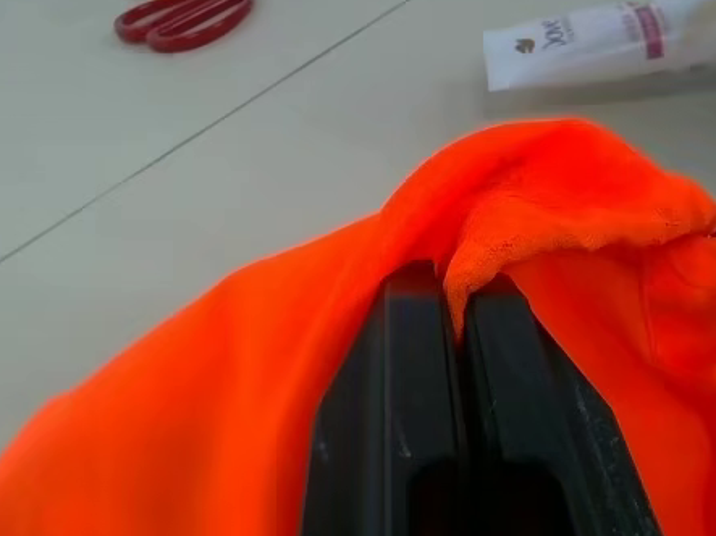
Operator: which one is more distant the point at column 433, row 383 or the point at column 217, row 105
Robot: the point at column 217, row 105
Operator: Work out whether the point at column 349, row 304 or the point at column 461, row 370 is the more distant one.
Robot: the point at column 349, row 304
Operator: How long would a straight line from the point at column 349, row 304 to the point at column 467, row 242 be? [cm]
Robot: 2.1 centimetres
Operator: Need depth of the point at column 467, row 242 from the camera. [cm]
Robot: 9.0 centimetres
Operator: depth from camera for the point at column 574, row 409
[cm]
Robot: 6.7 centimetres
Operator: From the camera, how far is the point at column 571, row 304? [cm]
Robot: 10.4 centimetres
